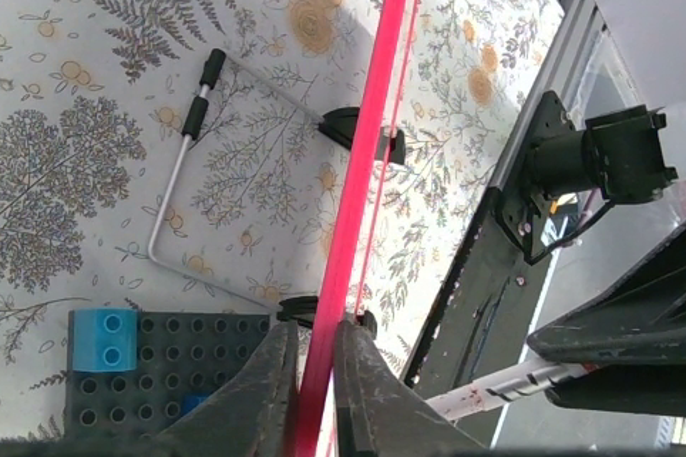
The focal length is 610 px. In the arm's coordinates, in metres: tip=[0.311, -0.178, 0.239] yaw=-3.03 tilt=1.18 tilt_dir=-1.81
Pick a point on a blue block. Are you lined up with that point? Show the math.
Blue block: pixel (100, 328)
Spot straight below the gripper: (43, 355)
Error right in the image: about 0.019 m
Error up in the image: about 0.014 m
Image right, in the arm's axes = (cos(yaw), sin(yaw)) = (cos(-3.03), sin(-3.03)) = (-0.994, -0.111)
Image up, in the arm's axes = (-sin(yaw), cos(yaw)) = (0.111, -0.994)
Move = error right * image right + error up * image up = 0.019 * (-0.994, -0.111) + 0.014 * (0.111, -0.994) = (-0.017, -0.016) m
New position = tip + move = (0.311, -0.178) + (-0.017, -0.016) = (0.294, -0.194) m
Length of the move = sqrt((-0.017)^2 + (-0.016)^2) = 0.023 m
Lined up (within 0.02 m)? 0.023 >= 0.02, so no
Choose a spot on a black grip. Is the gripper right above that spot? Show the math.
Black grip: pixel (214, 64)
Spot straight below the gripper: (43, 355)
Error right in the image: about 0.086 m
Error up in the image: about 0.189 m
Image right, in the arm's axes = (cos(yaw), sin(yaw)) = (cos(-3.03), sin(-3.03)) = (-0.994, -0.111)
Image up, in the arm's axes = (-sin(yaw), cos(yaw)) = (0.111, -0.994)
Move = error right * image right + error up * image up = 0.086 * (-0.994, -0.111) + 0.189 * (0.111, -0.994) = (-0.065, -0.197) m
New position = tip + move = (0.311, -0.178) + (-0.065, -0.197) = (0.246, -0.375) m
Length of the move = sqrt((-0.065)^2 + (-0.197)^2) = 0.207 m
Lined up (within 0.02 m)? 0.207 >= 0.02, so no
